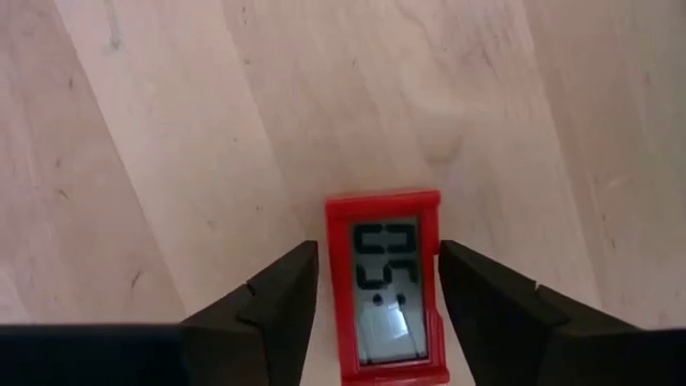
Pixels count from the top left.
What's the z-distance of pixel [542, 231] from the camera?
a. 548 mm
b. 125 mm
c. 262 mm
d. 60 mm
b.
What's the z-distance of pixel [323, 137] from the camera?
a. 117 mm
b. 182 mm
a.
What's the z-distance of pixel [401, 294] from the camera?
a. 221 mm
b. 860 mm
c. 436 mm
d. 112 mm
d.
